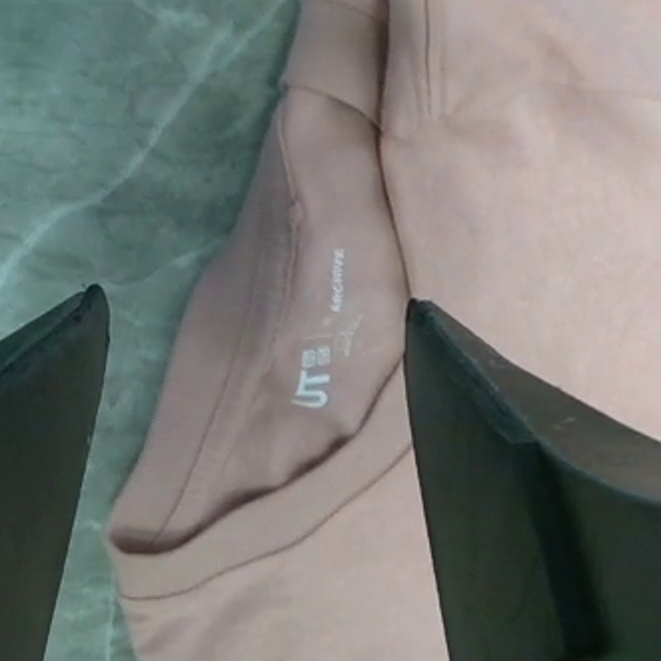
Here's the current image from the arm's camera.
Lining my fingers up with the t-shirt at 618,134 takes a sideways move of 4.4 inches to the right.
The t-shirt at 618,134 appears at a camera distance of 9.9 inches.
